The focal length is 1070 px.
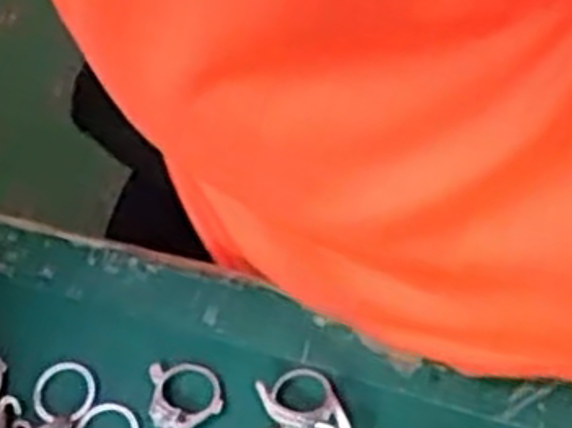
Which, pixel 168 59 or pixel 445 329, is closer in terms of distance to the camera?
pixel 168 59

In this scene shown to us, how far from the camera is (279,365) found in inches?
14.04

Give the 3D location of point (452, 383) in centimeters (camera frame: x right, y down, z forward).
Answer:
(5.4, 5.5, 34.4)

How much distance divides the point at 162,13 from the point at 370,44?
4.9 cm

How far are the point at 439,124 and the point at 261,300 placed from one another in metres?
0.145

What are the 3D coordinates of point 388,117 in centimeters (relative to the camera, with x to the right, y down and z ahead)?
(2.4, -2.2, 24.3)

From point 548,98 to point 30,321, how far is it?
21.7 cm

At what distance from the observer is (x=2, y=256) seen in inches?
15.31

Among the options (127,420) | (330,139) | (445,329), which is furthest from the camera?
(127,420)

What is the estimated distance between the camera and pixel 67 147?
1213 millimetres

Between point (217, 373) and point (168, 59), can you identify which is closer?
point (168, 59)

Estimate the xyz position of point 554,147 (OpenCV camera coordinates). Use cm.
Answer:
(6.0, -1.5, 23.2)

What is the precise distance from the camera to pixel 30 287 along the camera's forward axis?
38.2cm

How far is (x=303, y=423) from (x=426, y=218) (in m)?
0.107

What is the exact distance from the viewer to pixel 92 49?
289 mm

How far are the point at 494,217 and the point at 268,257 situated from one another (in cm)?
10.6

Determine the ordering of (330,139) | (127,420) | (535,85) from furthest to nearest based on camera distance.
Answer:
(127,420)
(330,139)
(535,85)

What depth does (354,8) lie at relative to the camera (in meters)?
0.229

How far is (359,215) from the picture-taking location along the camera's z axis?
0.883 ft

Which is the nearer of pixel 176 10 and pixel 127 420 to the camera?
pixel 176 10

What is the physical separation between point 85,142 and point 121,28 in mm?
981

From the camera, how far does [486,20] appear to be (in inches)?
8.71

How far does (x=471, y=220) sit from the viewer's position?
25.4 centimetres
